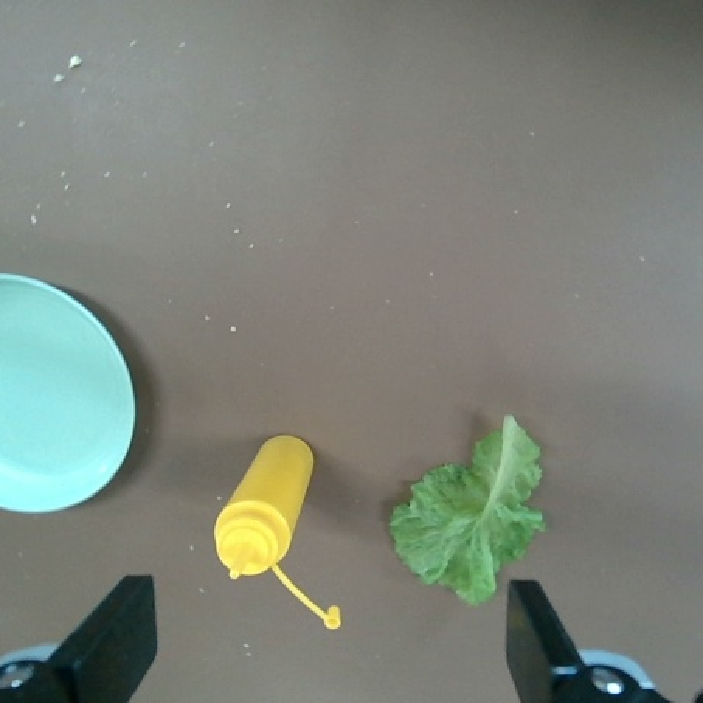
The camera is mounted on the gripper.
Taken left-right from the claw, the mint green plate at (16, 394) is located 28.9 cm to the left.
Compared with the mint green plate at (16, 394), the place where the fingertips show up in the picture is lower.
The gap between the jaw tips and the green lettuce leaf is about 33.9 cm.
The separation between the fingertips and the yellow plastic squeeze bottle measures 20.5 cm.
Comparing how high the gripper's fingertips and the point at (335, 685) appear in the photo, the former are higher.
